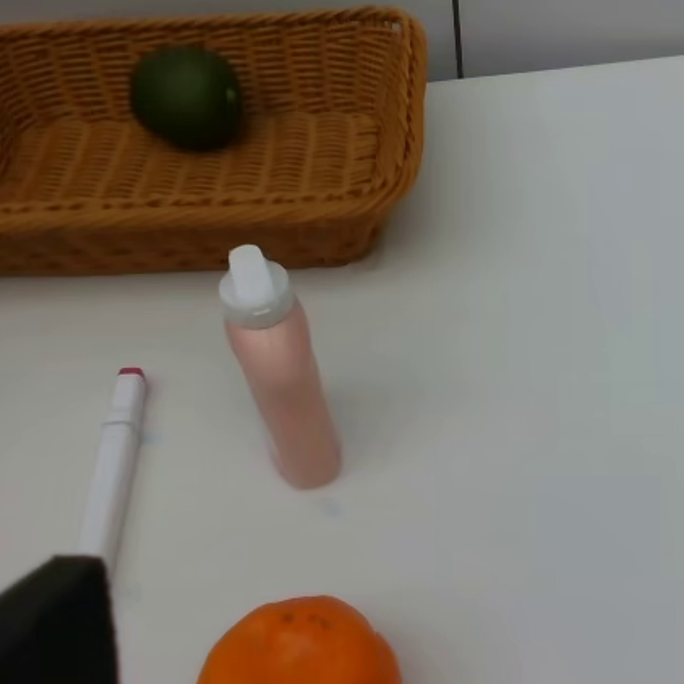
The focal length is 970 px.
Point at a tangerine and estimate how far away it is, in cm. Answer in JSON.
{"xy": [297, 666], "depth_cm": 33.9}
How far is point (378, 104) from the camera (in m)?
0.64
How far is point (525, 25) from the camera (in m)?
0.69
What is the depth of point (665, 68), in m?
0.67
